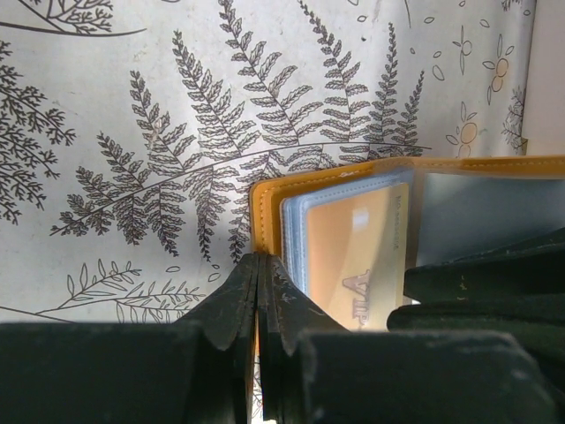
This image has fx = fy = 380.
The scene depth at pixel column 418, row 109 is 7 inches.
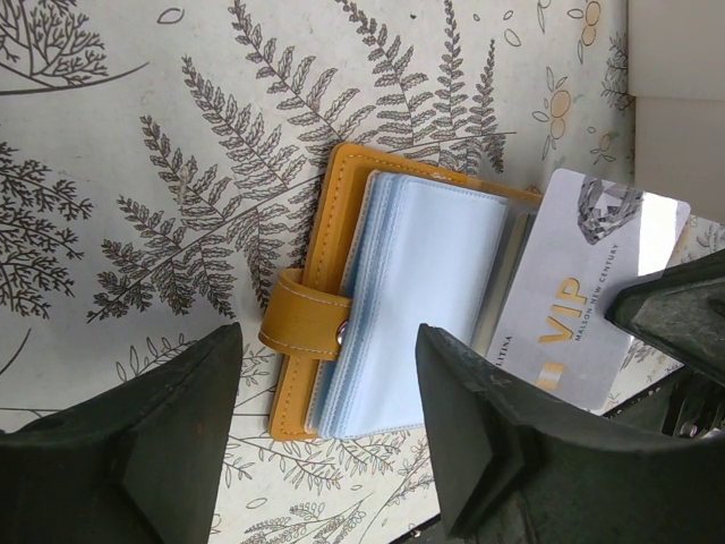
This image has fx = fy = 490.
The scene depth at pixel column 16, row 184 is 4 inches.
